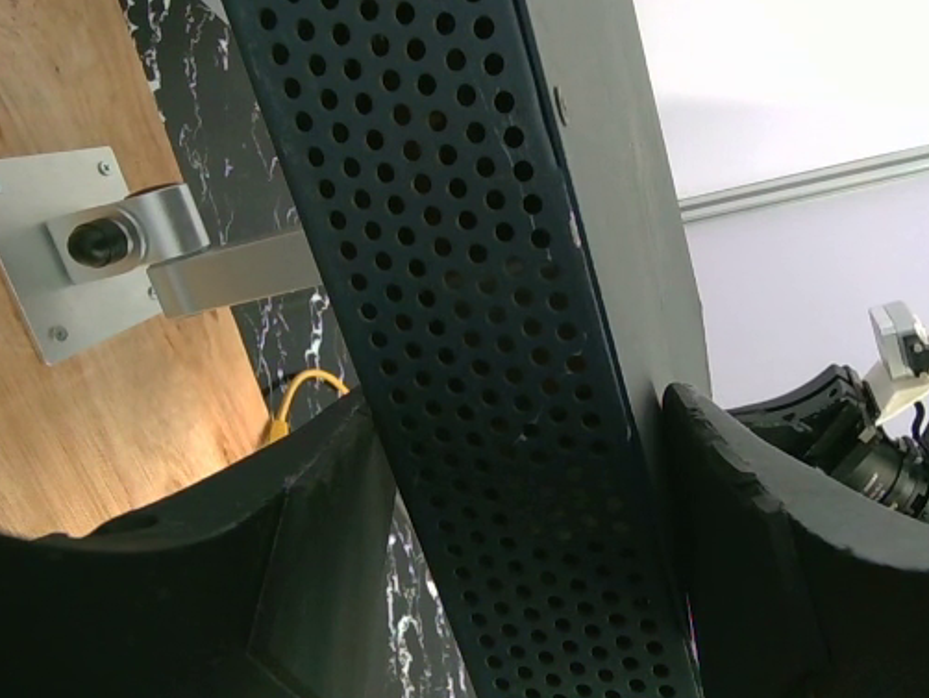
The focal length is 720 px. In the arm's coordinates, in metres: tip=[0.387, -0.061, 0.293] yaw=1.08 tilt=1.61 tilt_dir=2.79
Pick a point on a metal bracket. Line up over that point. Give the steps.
Metal bracket: pixel (78, 247)
Where the gripper would land: (535, 400)
Error right in the image ~ 0.020 m (measured parallel to the ground, though from here the point appears left of the landing spot)
Error up in the image ~ 0.173 m
Image right, in the arm's axes = (cos(yaw), sin(yaw)) = (cos(1.08), sin(1.08)) = (0.471, 0.882)
Image up, in the arm's axes = (-sin(yaw), cos(yaw)) = (-0.882, 0.471)
Move = error right * image right + error up * image up = 0.020 * (0.471, 0.882) + 0.173 * (-0.882, 0.471) = (-0.143, 0.099) m
New position = tip + move = (0.387, -0.061) + (-0.143, 0.099) = (0.244, 0.038) m
Distance to move = sqrt((-0.143)**2 + 0.099**2) = 0.174 m
Lined up before the move (within 0.02 m)? 0.174 >= 0.02, so no
